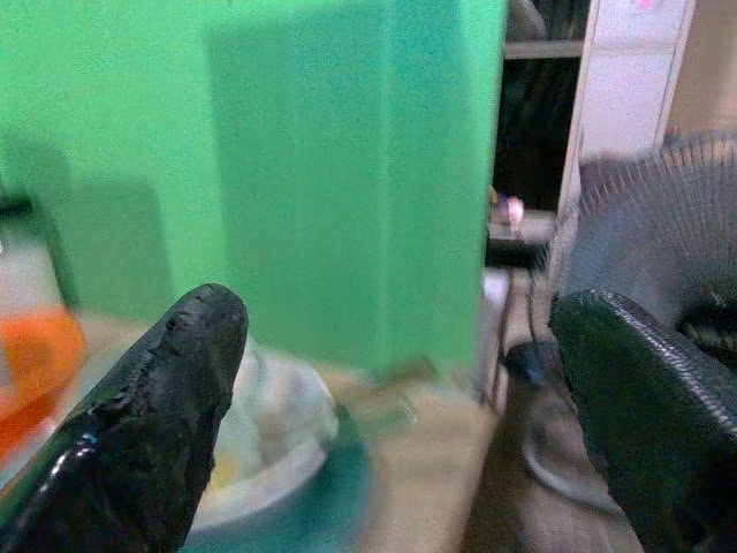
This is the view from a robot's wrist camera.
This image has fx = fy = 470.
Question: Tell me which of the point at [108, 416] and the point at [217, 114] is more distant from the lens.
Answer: The point at [217, 114] is the farther one.

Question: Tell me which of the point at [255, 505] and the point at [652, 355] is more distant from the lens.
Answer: The point at [255, 505] is the farther one.

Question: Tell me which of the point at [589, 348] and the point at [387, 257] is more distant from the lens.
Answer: The point at [387, 257] is the farther one.

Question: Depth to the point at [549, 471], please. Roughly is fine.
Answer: Maybe 27 inches.

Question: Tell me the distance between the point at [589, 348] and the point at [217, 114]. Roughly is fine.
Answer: It comes to 16 inches.

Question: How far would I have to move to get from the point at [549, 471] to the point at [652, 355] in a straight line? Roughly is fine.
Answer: Roughly 28 inches.

